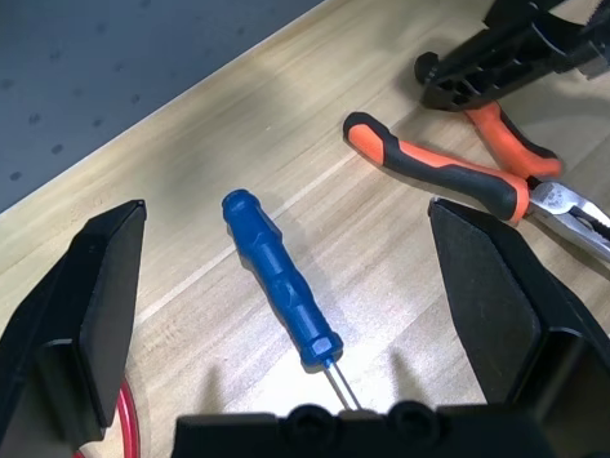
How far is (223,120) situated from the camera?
287 mm

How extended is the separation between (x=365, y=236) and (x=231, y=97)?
0.386ft

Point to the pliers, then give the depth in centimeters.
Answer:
(442, 173), 25.3 centimeters

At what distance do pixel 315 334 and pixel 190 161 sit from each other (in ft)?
0.395

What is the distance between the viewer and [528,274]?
0.313ft

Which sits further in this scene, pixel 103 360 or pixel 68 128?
pixel 68 128

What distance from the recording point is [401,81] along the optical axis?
295mm

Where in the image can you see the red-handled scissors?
[128, 456]

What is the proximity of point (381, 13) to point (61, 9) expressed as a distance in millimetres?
198

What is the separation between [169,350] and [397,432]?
18.5cm

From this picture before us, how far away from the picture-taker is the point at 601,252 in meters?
0.240

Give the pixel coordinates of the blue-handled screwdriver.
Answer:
[283,275]

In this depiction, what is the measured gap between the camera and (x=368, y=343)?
228mm

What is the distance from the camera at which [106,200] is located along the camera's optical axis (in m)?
0.266

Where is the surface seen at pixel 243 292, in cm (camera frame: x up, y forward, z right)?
(-3.0, 24.2, -3.0)

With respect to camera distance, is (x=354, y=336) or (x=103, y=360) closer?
(x=103, y=360)

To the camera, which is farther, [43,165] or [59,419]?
[43,165]

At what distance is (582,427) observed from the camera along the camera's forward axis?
83 mm

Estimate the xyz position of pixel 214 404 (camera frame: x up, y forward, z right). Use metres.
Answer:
(-0.074, 0.218, -0.039)

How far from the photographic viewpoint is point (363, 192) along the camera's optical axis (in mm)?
262
